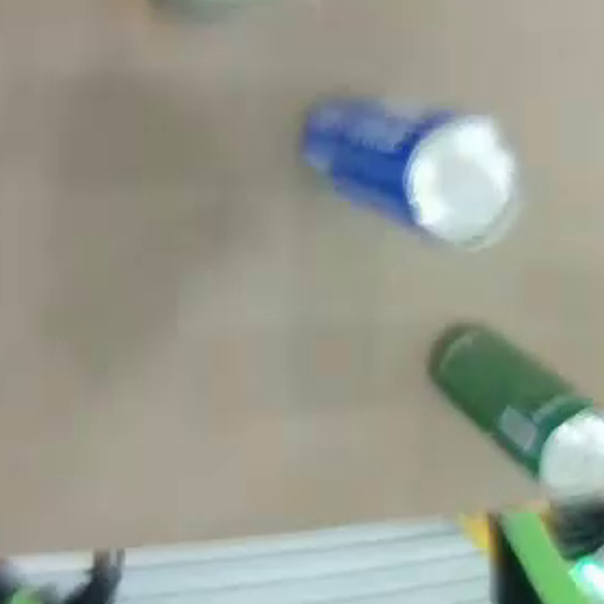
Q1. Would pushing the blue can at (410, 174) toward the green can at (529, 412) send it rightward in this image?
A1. yes

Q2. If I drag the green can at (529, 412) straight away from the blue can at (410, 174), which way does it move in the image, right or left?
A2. right

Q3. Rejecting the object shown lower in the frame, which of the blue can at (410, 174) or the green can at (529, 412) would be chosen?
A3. the blue can

